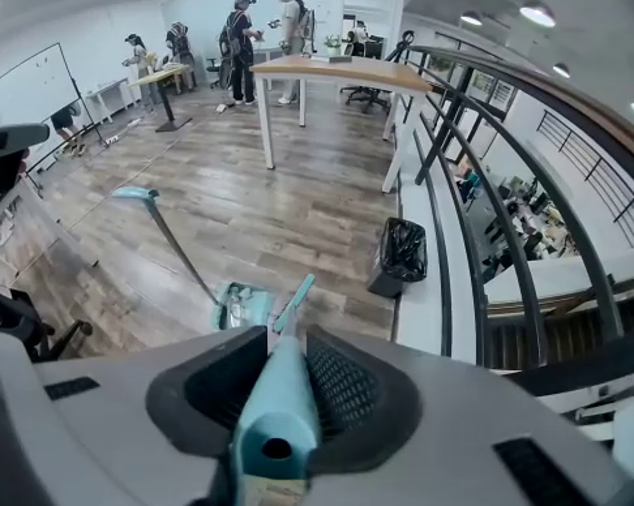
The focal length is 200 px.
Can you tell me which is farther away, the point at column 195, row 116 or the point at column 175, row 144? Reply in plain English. I'd go with the point at column 195, row 116.
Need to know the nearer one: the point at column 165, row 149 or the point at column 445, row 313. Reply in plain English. Looks like the point at column 445, row 313.
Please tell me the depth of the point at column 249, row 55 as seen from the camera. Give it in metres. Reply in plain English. About 1.77 meters from the camera.
